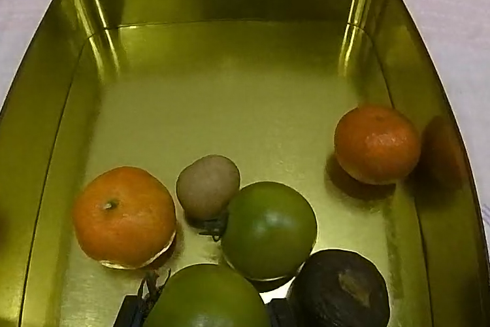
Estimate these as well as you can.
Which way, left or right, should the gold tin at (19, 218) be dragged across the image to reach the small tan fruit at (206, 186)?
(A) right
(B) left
A
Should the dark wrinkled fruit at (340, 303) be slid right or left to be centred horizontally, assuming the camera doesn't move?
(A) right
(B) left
B
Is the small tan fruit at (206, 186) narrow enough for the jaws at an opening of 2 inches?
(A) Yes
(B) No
A
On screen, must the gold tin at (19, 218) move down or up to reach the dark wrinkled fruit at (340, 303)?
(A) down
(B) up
A
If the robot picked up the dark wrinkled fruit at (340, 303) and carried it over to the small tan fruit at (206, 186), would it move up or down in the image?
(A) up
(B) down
A
